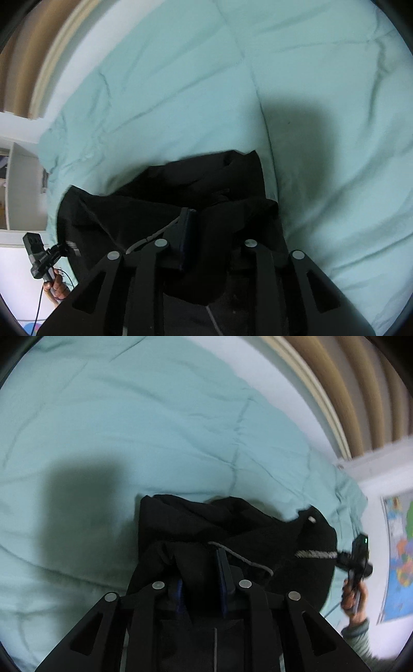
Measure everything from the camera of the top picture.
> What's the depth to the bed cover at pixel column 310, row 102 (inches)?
6.1in
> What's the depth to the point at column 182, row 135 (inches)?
9.1in
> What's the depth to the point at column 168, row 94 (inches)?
10.4in
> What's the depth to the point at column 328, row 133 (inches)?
5.5in
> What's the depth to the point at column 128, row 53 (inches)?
12.8in
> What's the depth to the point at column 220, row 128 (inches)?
8.1in
